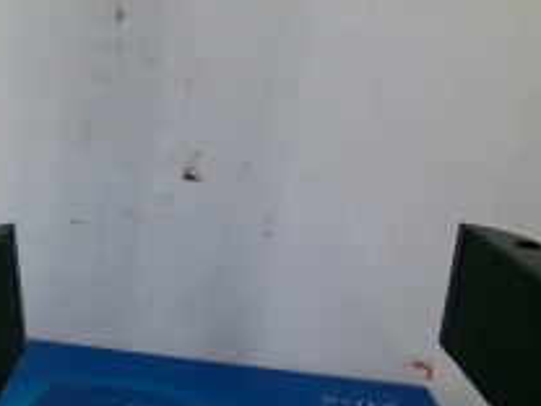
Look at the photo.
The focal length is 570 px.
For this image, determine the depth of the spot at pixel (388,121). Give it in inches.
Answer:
9.9 inches.
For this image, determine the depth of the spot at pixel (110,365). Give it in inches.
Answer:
9.5 inches.
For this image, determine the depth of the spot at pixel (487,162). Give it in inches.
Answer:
10.0 inches.
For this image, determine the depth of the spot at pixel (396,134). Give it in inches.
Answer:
9.9 inches.
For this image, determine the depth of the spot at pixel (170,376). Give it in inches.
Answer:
9.3 inches.
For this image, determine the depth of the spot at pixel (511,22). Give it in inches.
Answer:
9.8 inches.
